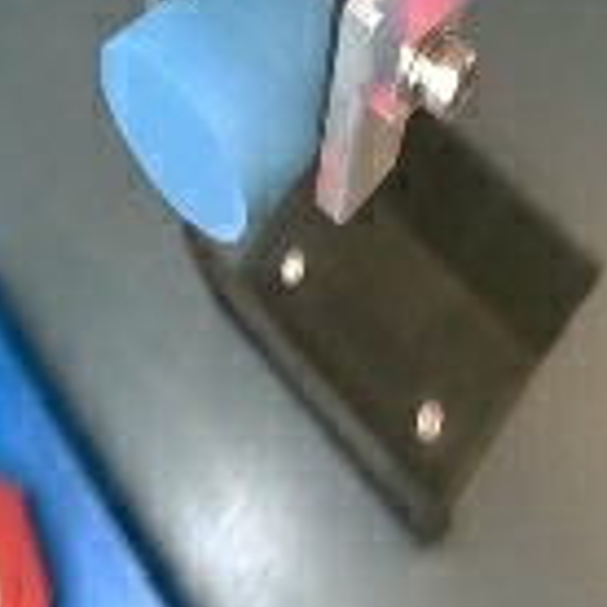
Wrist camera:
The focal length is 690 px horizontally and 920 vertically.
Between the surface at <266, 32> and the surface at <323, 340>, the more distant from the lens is the surface at <323, 340>.
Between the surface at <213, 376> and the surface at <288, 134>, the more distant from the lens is the surface at <213, 376>.
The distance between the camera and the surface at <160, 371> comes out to 317 millimetres.
